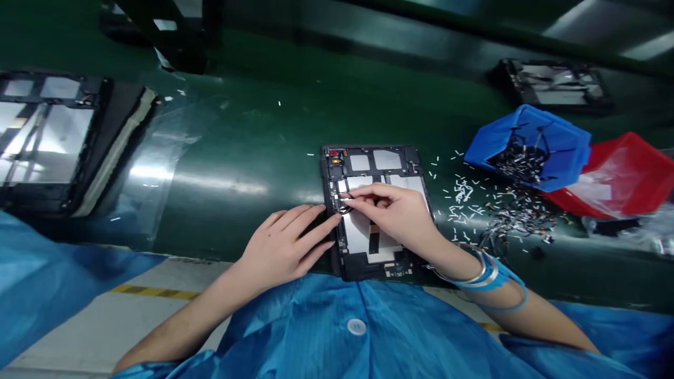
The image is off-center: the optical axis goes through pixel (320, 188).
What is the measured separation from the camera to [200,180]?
23.0cm

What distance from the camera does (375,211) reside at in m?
0.183

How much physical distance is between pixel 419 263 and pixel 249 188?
272mm

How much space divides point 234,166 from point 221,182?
0.117 ft

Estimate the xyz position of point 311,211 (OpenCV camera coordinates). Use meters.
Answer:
(-0.011, 0.037, 0.198)

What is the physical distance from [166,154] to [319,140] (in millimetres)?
222

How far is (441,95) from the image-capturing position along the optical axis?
1.070 feet

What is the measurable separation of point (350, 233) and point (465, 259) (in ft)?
0.406

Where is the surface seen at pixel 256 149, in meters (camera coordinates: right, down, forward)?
(-0.098, -0.078, 0.247)

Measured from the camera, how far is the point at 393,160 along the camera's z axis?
251 mm

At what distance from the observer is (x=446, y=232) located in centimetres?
25.4

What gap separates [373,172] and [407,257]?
0.162 metres

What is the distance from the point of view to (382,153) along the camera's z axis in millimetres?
251

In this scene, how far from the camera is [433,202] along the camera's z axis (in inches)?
10.31

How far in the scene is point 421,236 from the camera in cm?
17.1

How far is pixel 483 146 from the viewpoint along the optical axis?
0.853ft

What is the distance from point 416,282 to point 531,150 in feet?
1.088

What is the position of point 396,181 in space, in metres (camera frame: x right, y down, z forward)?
(0.114, -0.014, 0.246)
